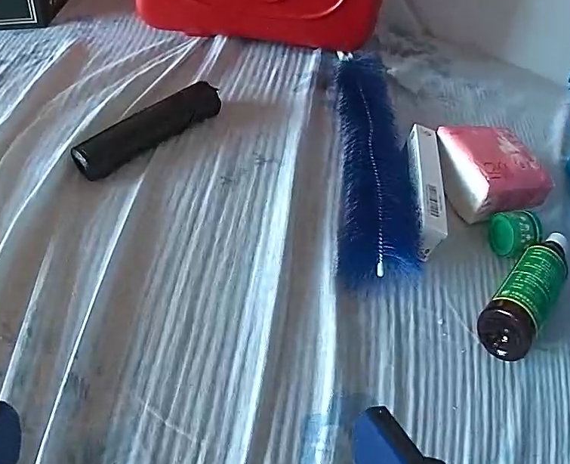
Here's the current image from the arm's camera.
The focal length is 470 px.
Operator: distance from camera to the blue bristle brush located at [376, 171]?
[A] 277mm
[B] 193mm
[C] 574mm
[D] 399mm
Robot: [D]
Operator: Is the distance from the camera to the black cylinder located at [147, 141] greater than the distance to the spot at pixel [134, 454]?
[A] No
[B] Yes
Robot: [B]
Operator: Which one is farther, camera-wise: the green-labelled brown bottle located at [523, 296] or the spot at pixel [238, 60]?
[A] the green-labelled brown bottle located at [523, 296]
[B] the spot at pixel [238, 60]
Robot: [B]
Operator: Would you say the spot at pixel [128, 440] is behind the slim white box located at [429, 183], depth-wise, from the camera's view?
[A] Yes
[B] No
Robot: [B]
